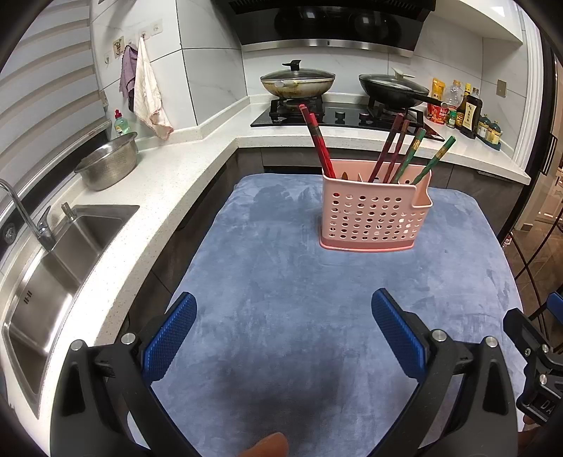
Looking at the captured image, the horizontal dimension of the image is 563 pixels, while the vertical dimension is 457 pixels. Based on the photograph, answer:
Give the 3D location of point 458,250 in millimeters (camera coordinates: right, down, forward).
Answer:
(365, 46, 336)

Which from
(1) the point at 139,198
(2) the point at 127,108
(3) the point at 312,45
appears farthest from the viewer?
(3) the point at 312,45

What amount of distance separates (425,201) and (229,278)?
35.9cm

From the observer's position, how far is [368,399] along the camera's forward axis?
0.194 m

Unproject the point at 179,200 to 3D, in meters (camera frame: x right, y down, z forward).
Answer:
(-0.220, -0.060, 0.426)

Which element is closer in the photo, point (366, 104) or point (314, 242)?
point (314, 242)

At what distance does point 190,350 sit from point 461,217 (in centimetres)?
62.8

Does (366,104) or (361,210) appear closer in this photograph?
(361,210)

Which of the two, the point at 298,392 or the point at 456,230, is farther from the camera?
the point at 456,230

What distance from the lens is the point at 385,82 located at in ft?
2.140

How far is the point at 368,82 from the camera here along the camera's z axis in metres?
0.682

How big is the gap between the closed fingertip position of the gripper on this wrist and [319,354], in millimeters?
188

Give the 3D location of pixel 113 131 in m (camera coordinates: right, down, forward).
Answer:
(-0.756, -0.435, 0.677)

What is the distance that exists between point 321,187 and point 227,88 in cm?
72.6

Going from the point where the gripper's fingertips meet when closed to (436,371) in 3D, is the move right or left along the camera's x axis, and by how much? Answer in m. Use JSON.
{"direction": "right", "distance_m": 0.049}

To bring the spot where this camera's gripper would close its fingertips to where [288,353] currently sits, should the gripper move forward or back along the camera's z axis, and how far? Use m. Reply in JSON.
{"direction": "forward", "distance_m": 0.126}

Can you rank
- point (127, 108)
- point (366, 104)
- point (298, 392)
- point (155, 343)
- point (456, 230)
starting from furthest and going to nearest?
point (366, 104), point (127, 108), point (456, 230), point (298, 392), point (155, 343)

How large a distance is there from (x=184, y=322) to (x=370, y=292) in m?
0.290

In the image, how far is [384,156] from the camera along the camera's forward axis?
0.785 ft

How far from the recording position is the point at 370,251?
36.2 centimetres

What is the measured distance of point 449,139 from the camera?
7.63 inches

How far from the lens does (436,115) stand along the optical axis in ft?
2.550

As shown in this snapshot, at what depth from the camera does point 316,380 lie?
22.5cm

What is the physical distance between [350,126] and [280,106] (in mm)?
345

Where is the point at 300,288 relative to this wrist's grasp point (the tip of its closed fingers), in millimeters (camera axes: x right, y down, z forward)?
(28, 60, 197)

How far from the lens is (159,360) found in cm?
6.5

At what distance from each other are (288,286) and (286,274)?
0.076 ft
